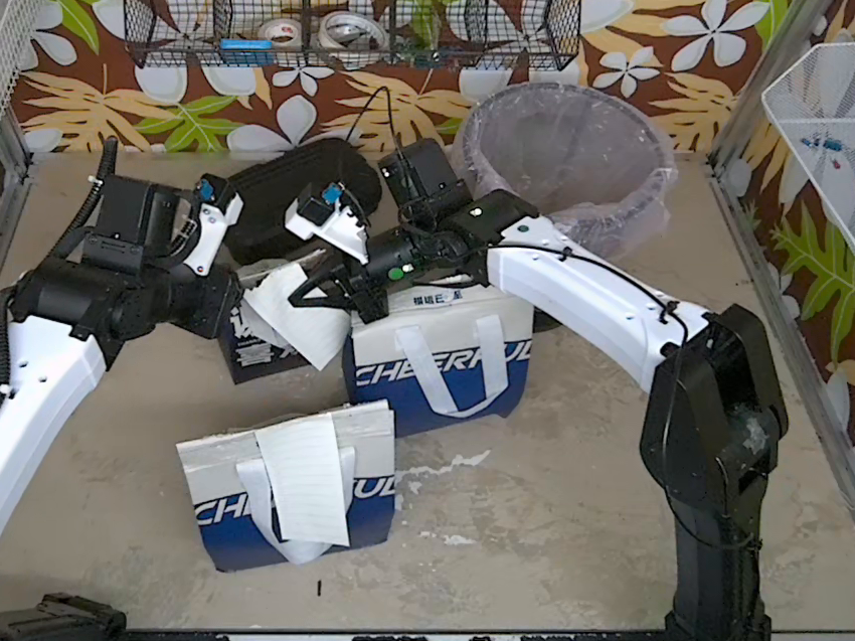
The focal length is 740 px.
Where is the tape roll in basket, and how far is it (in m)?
(353, 36), 0.992 m
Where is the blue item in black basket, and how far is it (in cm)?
(235, 50), 91.0 cm
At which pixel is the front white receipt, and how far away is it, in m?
(302, 460), 0.678 m
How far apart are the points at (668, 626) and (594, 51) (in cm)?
77.4
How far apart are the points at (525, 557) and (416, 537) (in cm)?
12.4
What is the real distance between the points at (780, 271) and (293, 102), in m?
0.798
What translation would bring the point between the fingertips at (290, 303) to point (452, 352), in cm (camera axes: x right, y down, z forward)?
17.5, 5.1, -1.7
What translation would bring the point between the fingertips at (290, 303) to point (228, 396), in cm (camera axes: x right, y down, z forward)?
-8.8, 13.6, 15.0
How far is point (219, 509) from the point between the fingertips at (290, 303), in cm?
22.2
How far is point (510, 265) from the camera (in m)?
0.626
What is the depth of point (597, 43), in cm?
110.1
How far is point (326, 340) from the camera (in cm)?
82.4
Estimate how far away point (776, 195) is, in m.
1.137
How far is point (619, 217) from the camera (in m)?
0.801
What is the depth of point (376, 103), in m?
1.188
